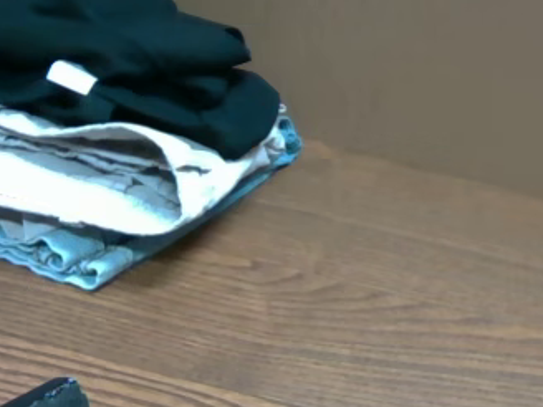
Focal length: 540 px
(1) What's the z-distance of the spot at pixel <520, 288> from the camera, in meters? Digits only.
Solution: 0.421
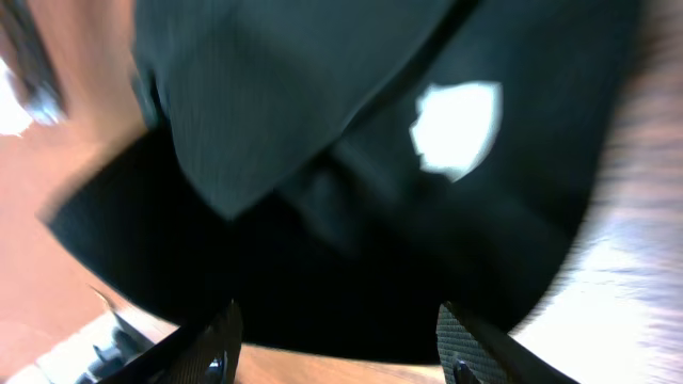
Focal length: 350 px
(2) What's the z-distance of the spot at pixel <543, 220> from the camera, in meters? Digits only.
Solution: 0.139
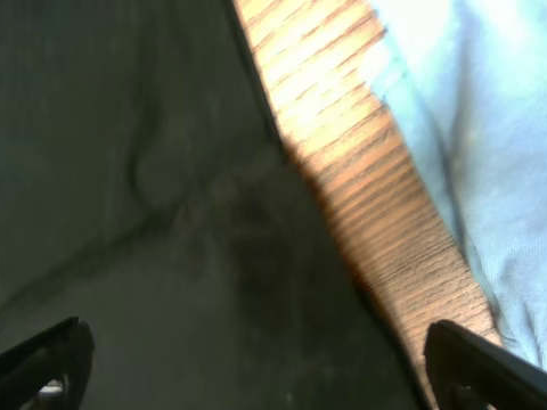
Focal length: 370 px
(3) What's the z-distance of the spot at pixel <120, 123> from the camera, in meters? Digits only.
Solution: 0.172
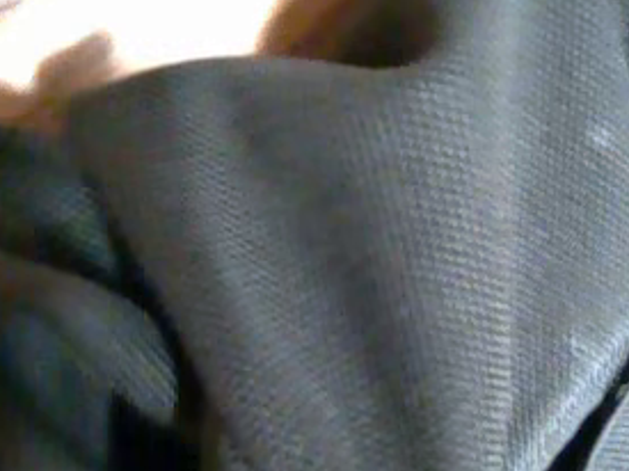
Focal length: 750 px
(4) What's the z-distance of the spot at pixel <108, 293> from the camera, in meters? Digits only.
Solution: 0.087
